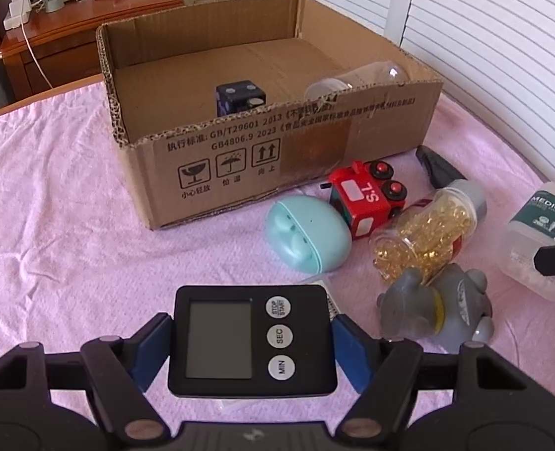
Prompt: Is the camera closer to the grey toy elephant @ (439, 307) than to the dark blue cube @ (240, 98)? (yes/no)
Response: Yes.

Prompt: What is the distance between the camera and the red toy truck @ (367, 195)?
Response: 24.2 cm.

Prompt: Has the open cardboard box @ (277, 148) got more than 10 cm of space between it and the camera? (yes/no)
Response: Yes.

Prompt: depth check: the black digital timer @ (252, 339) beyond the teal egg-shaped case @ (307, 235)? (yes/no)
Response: No.

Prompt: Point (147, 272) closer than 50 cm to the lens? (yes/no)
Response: Yes.

